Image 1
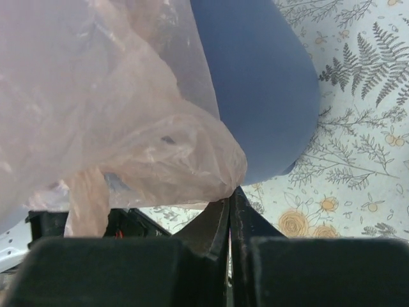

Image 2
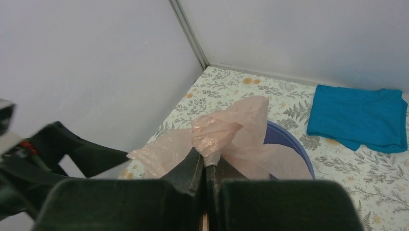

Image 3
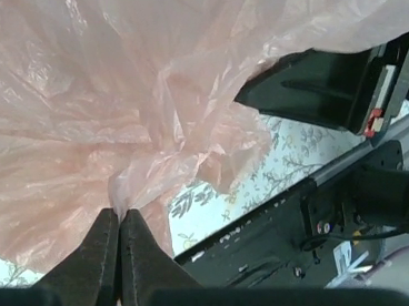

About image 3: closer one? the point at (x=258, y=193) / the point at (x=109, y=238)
The point at (x=109, y=238), I think.
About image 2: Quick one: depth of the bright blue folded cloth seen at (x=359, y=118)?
The depth is 0.58m.
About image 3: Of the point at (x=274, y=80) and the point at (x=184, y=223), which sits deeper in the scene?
the point at (x=184, y=223)
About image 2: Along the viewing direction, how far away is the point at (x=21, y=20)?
0.49m.
